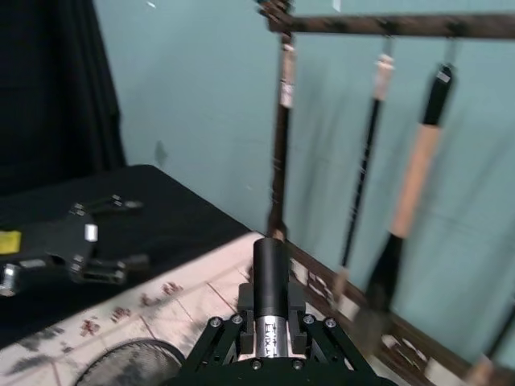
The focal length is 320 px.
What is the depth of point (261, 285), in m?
0.162
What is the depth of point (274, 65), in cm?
44.3
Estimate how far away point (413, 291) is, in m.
0.382
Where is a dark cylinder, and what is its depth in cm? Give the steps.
Pixel: (270, 251)
Edges: (271, 238), (271, 315)
Apparent size = 315 - 238 = 77 px
Physical size ~ 4.0 cm
Depth = focal length * physical size / apparent size = 320 * 4.0 / 77 = 16.6 cm
